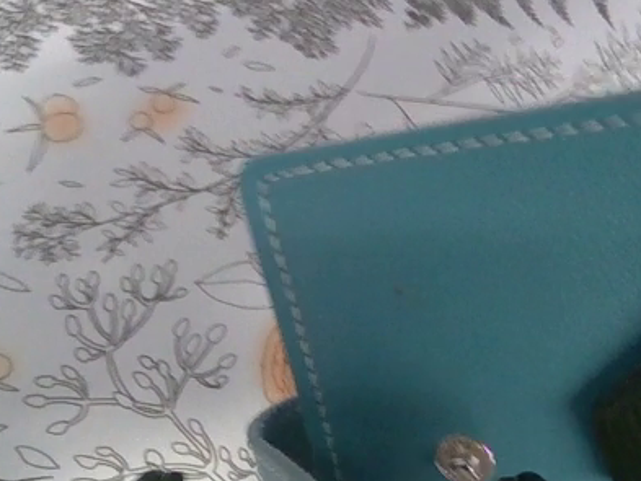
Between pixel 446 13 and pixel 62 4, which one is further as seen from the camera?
pixel 446 13

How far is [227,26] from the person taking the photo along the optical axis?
228 millimetres

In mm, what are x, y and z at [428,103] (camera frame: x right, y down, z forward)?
(36, -46, 237)

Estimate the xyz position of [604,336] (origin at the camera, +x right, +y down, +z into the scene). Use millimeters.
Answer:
(39, 13, 96)

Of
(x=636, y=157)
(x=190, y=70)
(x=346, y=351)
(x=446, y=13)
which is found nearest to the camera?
(x=636, y=157)

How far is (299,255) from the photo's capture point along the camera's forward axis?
0.105 metres

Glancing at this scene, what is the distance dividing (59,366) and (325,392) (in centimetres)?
10.5

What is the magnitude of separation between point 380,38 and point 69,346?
140 mm

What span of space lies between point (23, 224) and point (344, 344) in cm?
12.5

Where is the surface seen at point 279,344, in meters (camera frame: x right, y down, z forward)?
(-0.012, 0.030, 0.203)

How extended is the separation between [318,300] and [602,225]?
42mm

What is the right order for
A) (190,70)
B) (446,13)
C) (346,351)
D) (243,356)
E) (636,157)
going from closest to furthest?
(636,157) → (346,351) → (243,356) → (190,70) → (446,13)

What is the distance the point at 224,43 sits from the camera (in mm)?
226

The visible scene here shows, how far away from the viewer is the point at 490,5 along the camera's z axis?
10.02 inches

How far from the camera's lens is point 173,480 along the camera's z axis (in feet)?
0.290

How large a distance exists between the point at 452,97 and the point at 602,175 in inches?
6.15

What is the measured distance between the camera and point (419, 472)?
10.9 cm

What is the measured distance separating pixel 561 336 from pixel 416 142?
34 mm

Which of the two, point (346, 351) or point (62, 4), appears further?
point (62, 4)

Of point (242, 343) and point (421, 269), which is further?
point (242, 343)

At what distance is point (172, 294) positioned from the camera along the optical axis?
0.657ft

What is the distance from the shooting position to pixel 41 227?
197 millimetres

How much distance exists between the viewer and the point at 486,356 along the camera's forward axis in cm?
10.1
